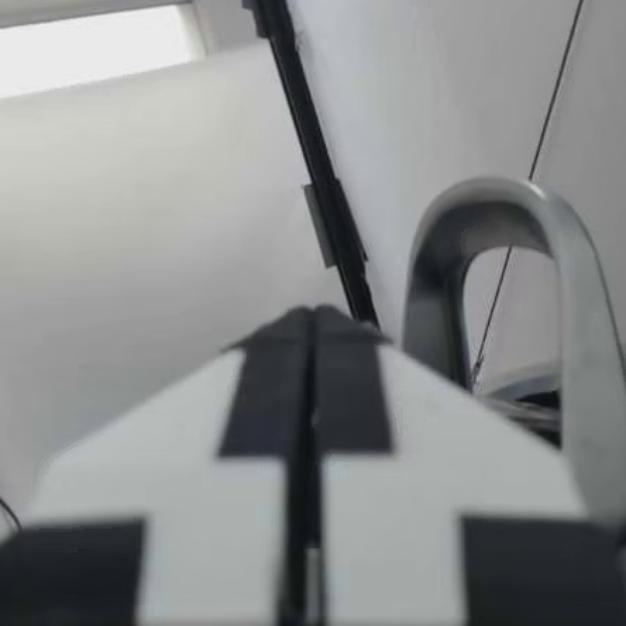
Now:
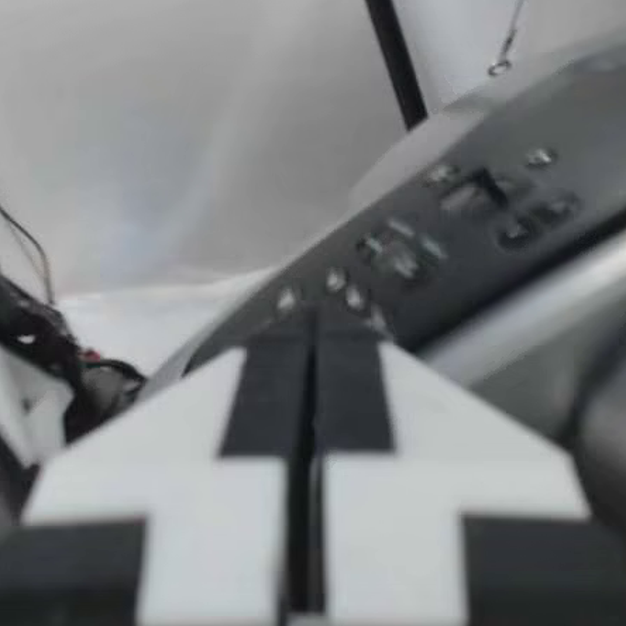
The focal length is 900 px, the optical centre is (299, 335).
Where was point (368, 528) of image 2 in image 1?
moved
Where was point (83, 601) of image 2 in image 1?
on the gripper
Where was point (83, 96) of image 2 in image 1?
[92, 392]
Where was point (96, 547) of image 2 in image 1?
on the gripper
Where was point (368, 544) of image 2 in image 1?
moved
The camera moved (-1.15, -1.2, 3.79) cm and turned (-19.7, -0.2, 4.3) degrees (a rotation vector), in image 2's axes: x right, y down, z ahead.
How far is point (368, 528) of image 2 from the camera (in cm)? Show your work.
Match in image 1: it moved, so can't triangulate
Depth by eye ~ 6.5 cm
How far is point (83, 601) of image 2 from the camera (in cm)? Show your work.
Match in image 1: it moves with the camera, so can't triangulate
Depth by eye ~ 5.9 cm
